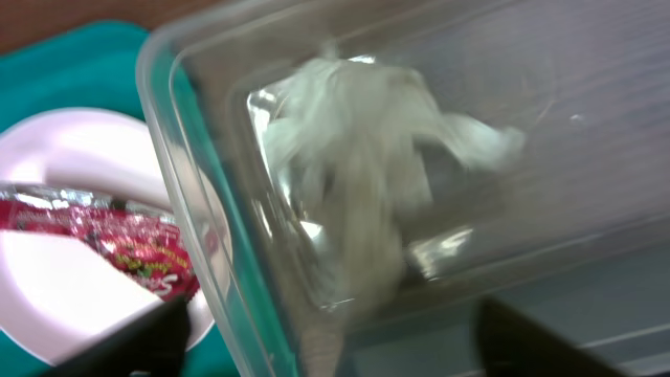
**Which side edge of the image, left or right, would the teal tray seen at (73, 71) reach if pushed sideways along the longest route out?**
Right

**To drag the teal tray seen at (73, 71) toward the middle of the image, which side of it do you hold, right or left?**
Right

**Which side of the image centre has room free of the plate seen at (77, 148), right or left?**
Right

